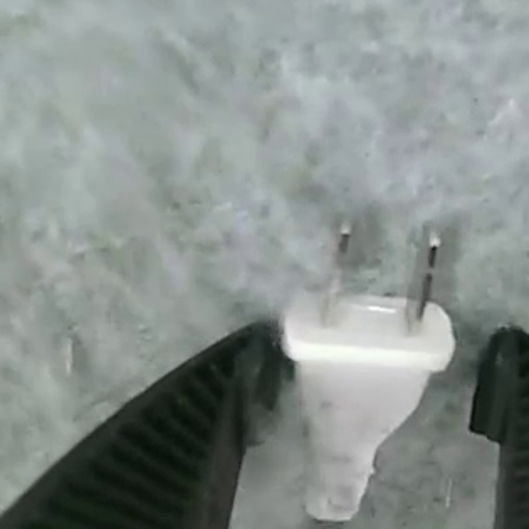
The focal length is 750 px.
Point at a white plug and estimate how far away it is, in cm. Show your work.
Pixel: (365, 351)
Edge pixels: (299, 379), (450, 357)
Size in pixels = sqrt((450 - 299)^2 + (379 - 357)^2) = 153 px
Real size: about 2.4 cm
Distance from the camera = focal length * real size / size in pixels = 750 * 2.4 / 153 = 11.8 cm
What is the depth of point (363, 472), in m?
0.131
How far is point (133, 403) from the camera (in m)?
0.101
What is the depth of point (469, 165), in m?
0.115
